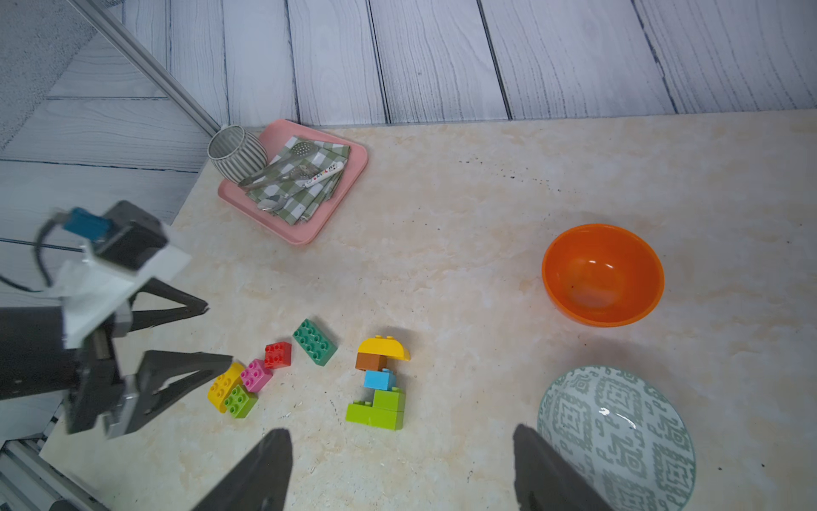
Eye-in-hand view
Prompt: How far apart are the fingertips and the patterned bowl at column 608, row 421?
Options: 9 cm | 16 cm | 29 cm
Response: 29 cm

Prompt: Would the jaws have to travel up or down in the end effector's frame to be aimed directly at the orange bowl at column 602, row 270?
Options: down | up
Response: down

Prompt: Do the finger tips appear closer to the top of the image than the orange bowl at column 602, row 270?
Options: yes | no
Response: no

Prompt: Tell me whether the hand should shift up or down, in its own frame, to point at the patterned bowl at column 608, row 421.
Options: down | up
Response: down

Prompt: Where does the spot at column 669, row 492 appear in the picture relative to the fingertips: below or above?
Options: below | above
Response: below

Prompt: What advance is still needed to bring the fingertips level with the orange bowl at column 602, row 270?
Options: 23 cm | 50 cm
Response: 23 cm

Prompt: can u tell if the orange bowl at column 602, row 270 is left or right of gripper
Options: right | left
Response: right

